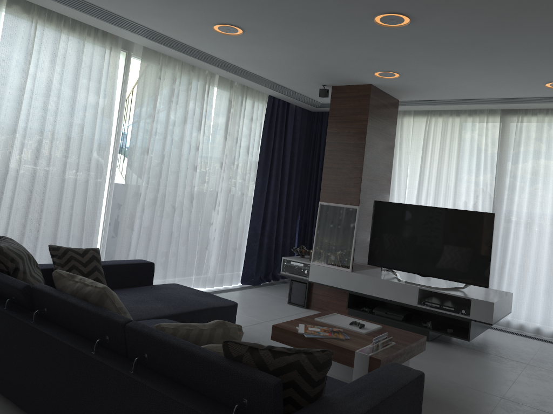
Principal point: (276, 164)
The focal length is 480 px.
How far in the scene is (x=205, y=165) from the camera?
18.4 ft

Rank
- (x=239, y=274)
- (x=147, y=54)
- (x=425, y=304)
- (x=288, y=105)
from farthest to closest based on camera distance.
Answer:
1. (x=288, y=105)
2. (x=239, y=274)
3. (x=147, y=54)
4. (x=425, y=304)

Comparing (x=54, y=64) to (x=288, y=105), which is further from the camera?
(x=288, y=105)

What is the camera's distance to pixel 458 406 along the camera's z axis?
3.09 metres

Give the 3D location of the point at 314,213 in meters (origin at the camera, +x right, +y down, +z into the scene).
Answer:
(0.57, 0.73, 7.14)

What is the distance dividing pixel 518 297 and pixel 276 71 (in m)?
3.74

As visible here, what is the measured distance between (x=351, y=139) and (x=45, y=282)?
130 inches

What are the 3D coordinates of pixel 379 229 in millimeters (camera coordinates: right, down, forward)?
(1106, 704, 5128)

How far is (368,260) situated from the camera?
5.16m

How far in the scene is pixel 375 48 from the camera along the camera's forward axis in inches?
159

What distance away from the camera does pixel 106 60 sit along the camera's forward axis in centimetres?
454

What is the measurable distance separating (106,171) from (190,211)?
1.15 m

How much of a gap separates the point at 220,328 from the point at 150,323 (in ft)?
3.87

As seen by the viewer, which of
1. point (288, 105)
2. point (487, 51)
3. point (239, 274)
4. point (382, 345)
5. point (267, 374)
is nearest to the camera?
point (267, 374)

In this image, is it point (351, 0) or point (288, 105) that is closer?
point (351, 0)

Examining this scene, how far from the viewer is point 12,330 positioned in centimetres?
250

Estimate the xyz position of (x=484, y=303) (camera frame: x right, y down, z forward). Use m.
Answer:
(1.85, 1.24, 4.24)

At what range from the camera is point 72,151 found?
14.3 feet

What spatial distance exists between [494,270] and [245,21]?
4.16m

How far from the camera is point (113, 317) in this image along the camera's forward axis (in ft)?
7.05

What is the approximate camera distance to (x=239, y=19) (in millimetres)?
3698

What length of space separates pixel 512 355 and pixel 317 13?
3.57 metres
